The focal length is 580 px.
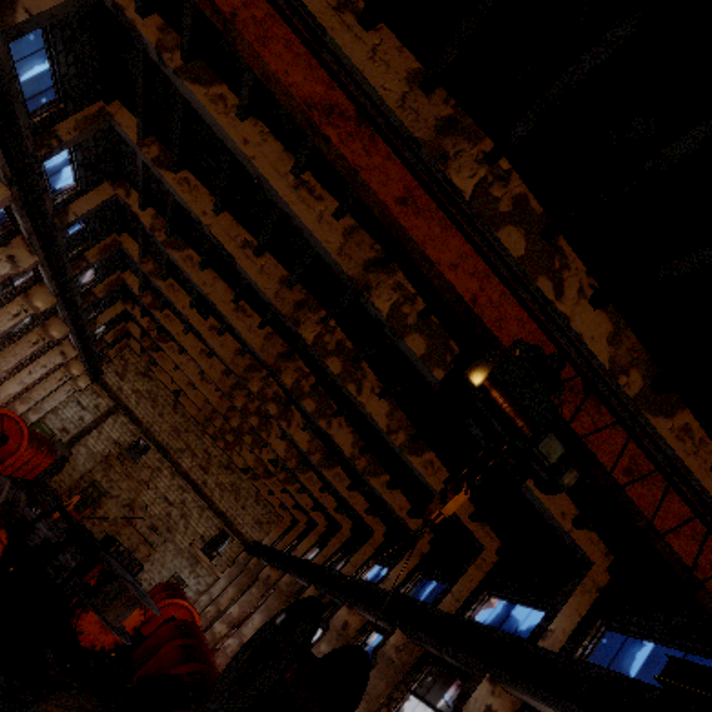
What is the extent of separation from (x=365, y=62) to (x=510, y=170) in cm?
282

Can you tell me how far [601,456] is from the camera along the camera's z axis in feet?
25.1

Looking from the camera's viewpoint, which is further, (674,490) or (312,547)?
(312,547)

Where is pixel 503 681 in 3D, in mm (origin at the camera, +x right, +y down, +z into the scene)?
(2965, 6631, 11646)

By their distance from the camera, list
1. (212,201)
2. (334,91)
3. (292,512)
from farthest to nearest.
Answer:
(292,512) > (212,201) > (334,91)

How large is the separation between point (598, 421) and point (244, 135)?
9634 millimetres

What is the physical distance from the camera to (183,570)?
129 ft

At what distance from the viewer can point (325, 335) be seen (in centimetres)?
1760

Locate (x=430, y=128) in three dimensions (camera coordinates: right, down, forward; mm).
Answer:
(1126, -3491, 9261)

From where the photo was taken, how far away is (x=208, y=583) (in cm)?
3969

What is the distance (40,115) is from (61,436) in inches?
1122

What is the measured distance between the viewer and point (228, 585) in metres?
36.1

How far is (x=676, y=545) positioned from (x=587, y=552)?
638 cm

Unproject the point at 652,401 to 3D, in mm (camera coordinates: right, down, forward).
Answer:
(4727, 757, 9546)

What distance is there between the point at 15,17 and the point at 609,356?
1315cm

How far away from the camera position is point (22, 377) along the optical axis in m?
30.5

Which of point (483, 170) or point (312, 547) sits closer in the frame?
point (483, 170)

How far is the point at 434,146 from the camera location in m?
9.20

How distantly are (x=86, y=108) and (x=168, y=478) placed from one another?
95.3ft

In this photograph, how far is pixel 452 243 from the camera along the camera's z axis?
7.61 meters

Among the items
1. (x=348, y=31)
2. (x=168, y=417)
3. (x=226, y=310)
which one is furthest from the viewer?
(x=168, y=417)

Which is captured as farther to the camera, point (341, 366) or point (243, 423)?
point (243, 423)

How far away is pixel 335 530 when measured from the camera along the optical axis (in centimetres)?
3242
